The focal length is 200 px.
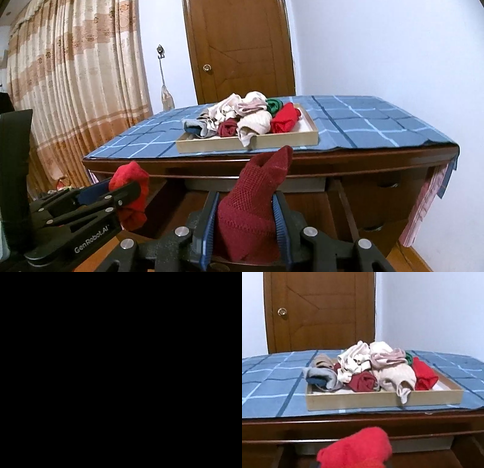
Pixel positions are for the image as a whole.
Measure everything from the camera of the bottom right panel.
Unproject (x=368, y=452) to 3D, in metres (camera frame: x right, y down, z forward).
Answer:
(0.003, 0.045, 0.103)

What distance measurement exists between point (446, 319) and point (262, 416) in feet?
3.600

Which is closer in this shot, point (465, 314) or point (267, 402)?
point (267, 402)

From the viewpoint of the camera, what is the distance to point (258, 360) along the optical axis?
727 mm

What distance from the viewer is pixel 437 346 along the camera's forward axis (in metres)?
1.185

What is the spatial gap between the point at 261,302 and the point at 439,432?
1433 millimetres

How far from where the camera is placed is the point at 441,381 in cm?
45.8

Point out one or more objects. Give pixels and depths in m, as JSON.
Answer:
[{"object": "tabletop", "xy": [242, 390], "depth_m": 0.418}, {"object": "tray", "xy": [382, 400], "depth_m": 0.338}]

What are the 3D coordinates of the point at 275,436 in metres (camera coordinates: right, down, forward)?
(-0.157, 0.114, 0.313)

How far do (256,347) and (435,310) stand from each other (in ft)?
4.133

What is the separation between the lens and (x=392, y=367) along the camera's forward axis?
396mm

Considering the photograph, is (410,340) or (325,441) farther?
(410,340)

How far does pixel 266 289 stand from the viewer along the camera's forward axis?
1.271m

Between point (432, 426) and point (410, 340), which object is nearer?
point (432, 426)

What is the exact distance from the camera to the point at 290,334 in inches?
57.05

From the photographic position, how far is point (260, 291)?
49.48 inches

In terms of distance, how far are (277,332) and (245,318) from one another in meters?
0.279

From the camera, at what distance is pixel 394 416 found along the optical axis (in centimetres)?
32.2
